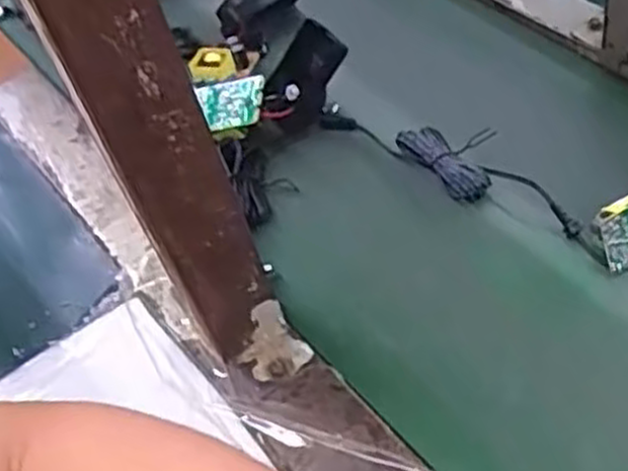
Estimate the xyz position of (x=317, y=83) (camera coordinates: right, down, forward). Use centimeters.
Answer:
(0.4, -10.5, 56.6)

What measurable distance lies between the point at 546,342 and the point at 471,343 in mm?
41

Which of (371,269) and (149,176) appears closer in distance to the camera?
(149,176)

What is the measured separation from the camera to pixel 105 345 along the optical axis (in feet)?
1.54

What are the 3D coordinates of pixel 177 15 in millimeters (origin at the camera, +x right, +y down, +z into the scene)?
(-114, -188, 720)

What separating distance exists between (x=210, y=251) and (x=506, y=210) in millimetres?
193

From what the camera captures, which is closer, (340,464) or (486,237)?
(340,464)

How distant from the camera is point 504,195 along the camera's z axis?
0.49 metres

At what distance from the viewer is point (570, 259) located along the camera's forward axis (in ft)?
1.50

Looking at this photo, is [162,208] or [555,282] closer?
[162,208]

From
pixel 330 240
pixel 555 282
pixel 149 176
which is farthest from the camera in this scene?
pixel 330 240

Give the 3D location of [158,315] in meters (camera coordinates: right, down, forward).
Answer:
(-0.087, 0.046, 0.485)

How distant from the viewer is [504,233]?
474 millimetres

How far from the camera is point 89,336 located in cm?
48.2

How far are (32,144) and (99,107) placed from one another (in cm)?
34.8

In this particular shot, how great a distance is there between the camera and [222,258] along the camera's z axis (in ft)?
1.32

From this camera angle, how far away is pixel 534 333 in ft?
1.41

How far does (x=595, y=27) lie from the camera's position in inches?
23.12

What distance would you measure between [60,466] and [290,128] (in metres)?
0.32

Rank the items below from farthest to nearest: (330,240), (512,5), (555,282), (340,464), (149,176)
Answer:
(512,5)
(330,240)
(555,282)
(340,464)
(149,176)

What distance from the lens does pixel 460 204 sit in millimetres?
499

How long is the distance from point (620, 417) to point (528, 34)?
32.9 centimetres

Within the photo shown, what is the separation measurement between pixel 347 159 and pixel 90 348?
0.20 meters
